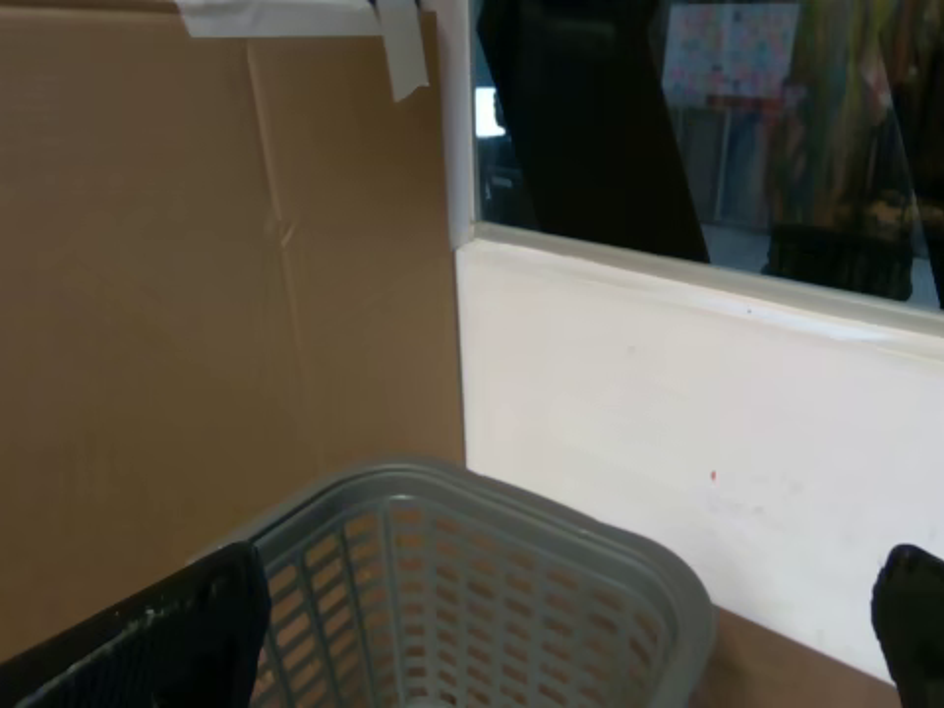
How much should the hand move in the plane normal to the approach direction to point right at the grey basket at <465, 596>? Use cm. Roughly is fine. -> 8 centimetres to the left, 32 centimetres down
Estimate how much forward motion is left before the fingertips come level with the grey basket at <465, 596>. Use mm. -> 298 millimetres
